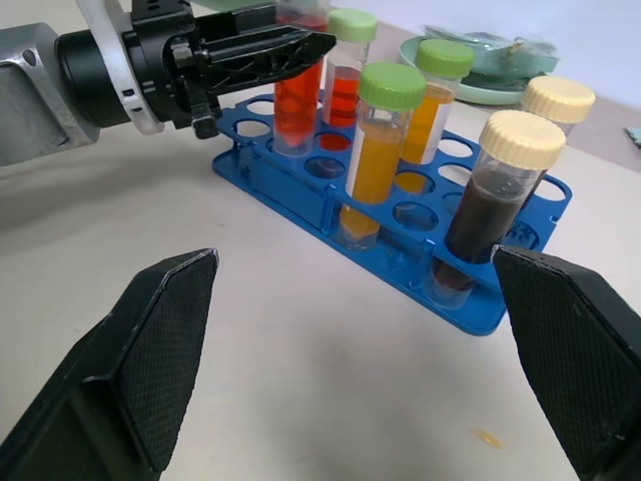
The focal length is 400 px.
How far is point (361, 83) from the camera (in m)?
0.210
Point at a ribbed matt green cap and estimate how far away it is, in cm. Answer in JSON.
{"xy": [353, 25], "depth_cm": 27.0}
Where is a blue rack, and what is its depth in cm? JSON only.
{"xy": [303, 189], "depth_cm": 27.6}
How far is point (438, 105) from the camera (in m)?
0.264
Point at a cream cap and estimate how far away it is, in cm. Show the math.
Location: (519, 139)
Opposite edges: (486, 123), (558, 156)
Size in pixels = √((558 − 486)² + (156 − 123)²) = 79 px
Actual size ≈ 3.4 cm
Distance from the camera = focal length × actual size ÷ size in pixels = 400 × 3.4 ÷ 79 = 17.2 cm
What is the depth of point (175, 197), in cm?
30.5
